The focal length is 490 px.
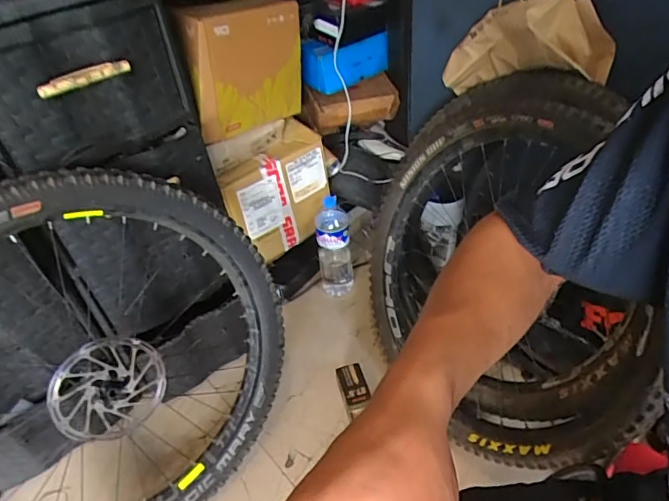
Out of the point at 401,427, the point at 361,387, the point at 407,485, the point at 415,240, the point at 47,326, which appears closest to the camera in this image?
the point at 407,485

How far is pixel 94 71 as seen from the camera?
2.470 ft

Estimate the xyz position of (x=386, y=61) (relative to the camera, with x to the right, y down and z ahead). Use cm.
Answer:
(14.0, -50.6, 131.1)

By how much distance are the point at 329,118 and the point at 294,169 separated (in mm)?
192

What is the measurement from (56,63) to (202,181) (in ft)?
1.000

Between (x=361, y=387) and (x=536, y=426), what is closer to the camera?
(x=536, y=426)

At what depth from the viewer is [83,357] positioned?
0.762 meters

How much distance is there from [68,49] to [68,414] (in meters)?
0.562

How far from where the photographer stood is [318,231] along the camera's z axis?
123.7cm

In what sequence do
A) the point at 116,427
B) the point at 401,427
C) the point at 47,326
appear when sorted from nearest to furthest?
the point at 401,427
the point at 116,427
the point at 47,326

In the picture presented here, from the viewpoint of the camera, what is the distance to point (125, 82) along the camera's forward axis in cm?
80.9

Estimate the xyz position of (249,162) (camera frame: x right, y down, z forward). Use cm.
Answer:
(-19.8, -20.4, 113.5)

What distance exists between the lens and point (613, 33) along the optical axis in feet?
2.849

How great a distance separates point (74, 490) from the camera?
1.031 meters

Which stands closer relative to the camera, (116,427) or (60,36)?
(60,36)

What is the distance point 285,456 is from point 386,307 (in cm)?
39.9

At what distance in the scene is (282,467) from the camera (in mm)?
1029

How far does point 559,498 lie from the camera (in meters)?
0.436

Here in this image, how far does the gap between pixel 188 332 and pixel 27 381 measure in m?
0.313

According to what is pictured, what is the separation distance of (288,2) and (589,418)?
1.008 m

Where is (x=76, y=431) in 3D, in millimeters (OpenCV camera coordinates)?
(-408, 286, 774)

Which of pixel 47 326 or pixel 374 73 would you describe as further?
pixel 374 73

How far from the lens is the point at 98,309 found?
0.984 meters
